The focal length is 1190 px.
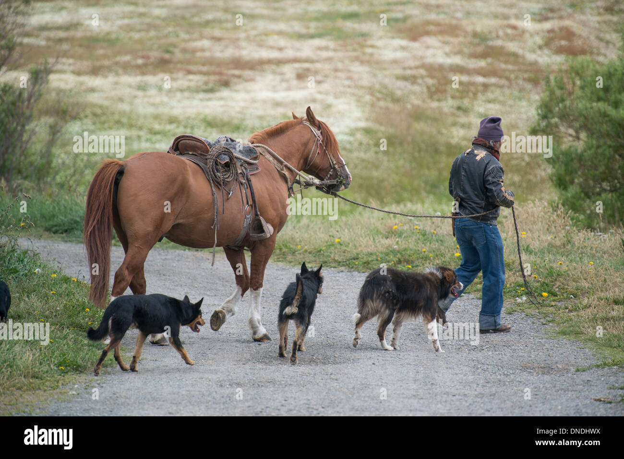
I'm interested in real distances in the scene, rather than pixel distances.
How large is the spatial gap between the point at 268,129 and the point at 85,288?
336 cm

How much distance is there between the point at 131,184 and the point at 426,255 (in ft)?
33.1

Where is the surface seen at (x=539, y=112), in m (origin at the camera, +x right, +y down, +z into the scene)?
(6.30, -3.23, 32.87)

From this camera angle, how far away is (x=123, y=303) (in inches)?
433

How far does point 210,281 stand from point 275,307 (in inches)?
111

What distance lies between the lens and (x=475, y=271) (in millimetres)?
15117

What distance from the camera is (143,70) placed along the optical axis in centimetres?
7675

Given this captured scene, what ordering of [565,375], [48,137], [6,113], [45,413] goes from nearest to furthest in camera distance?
[45,413] → [565,375] → [6,113] → [48,137]

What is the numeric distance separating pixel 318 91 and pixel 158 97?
9159 mm

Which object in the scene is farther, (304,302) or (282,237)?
(282,237)

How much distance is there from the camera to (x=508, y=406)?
9.62m

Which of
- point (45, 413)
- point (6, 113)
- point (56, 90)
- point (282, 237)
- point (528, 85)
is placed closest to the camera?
point (45, 413)

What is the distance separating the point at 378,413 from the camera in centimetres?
927

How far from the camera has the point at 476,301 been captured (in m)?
17.5

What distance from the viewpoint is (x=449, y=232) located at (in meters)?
23.8

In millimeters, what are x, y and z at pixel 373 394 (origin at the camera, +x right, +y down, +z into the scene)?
(525, 1417, 10180)

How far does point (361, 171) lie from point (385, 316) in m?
36.2

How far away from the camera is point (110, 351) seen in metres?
12.3

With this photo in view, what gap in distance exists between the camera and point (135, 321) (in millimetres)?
11227

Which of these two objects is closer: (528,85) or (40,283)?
(40,283)

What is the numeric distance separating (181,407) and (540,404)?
2921 millimetres

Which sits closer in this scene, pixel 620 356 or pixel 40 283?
pixel 620 356

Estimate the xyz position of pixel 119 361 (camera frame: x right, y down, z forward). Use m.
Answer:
(-1.82, 1.25, 11.21)
